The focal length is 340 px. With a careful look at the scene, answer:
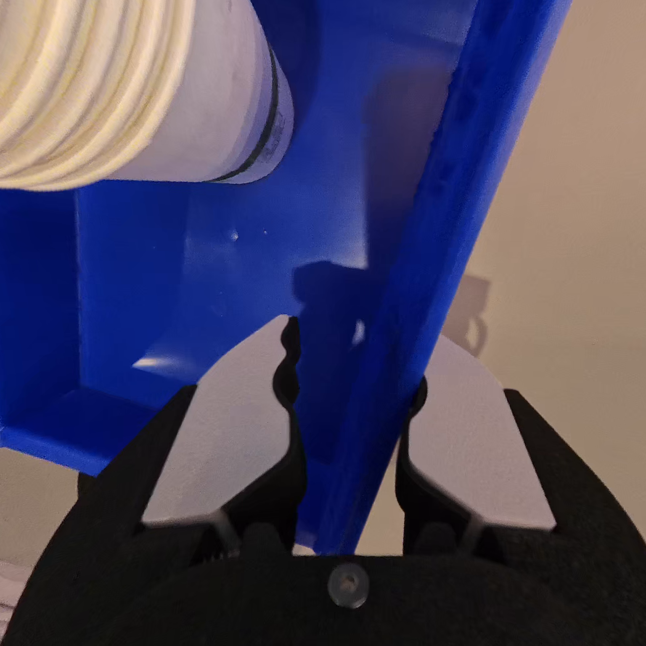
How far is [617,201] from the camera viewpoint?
0.504 feet

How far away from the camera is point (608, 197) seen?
154mm

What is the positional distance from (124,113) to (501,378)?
7.75 inches

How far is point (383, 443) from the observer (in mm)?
99

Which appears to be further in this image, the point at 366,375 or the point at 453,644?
the point at 366,375

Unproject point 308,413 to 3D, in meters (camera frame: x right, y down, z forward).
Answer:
(-0.008, 0.060, 0.217)

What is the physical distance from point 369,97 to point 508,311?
0.126 metres

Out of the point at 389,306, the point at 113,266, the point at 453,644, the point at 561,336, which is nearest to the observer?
the point at 453,644

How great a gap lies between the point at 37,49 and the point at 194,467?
0.238 feet

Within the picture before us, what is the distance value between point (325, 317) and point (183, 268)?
8.8 cm

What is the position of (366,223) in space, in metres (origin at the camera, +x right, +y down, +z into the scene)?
(0.024, -0.051, 0.180)

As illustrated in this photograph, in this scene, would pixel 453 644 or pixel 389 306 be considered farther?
pixel 389 306

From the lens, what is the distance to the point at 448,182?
0.101 metres

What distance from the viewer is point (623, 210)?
0.504ft

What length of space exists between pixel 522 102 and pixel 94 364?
270 mm

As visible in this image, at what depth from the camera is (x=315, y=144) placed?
0.572 ft

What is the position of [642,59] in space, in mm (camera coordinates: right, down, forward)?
(135, -110, 140)

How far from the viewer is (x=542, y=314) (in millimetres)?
173

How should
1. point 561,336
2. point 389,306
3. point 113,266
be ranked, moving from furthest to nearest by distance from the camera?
point 113,266
point 561,336
point 389,306

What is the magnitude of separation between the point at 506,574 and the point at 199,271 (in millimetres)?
201

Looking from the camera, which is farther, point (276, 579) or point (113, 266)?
point (113, 266)

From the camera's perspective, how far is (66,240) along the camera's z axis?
21.5 cm

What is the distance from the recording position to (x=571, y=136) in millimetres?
152
